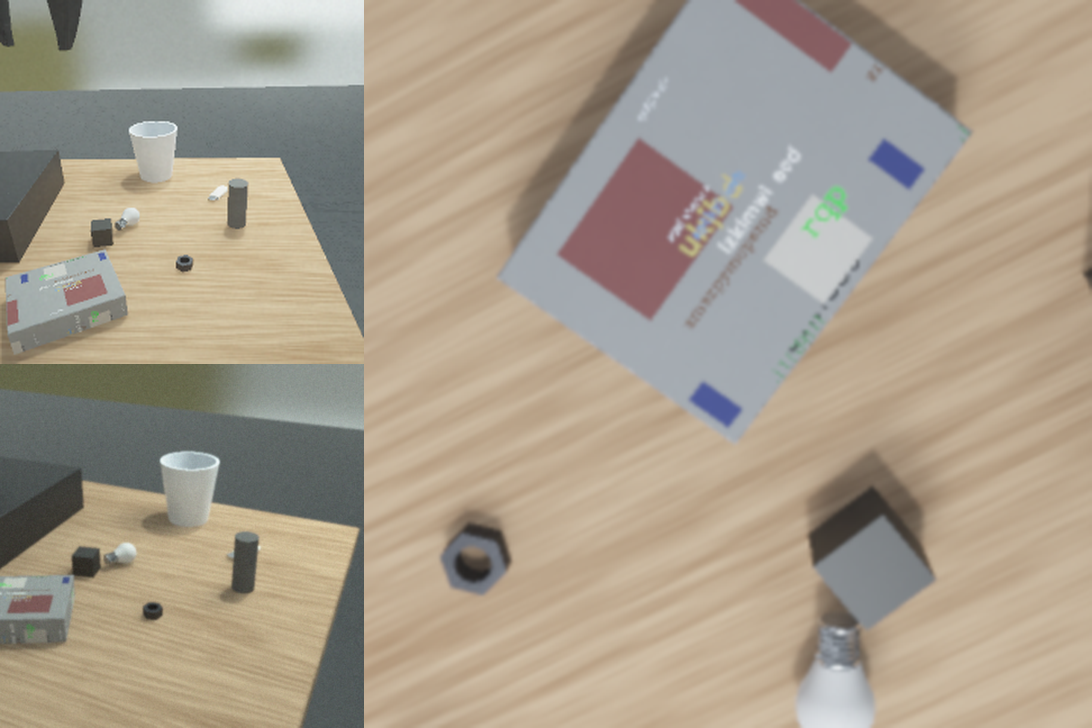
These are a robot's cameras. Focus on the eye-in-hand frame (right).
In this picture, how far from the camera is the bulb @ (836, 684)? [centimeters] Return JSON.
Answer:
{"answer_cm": 37.9}
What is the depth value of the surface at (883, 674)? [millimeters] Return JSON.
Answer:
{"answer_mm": 402}
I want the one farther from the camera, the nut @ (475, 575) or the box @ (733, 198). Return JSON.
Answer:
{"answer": "nut"}
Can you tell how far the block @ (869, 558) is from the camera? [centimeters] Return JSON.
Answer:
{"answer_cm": 36.3}
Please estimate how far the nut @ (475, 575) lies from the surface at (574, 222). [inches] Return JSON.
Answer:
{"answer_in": 5.0}
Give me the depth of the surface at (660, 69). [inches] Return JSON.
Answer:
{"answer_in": 12.8}
